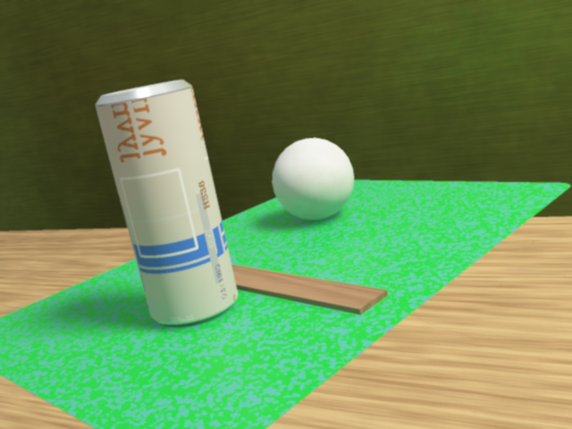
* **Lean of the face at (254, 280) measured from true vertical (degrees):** 90
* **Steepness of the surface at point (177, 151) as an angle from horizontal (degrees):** 90
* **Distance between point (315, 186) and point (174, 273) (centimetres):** 16.9
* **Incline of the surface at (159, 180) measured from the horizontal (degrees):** 90
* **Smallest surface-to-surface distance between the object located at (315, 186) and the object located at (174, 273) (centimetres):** 11.4
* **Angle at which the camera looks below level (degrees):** 15
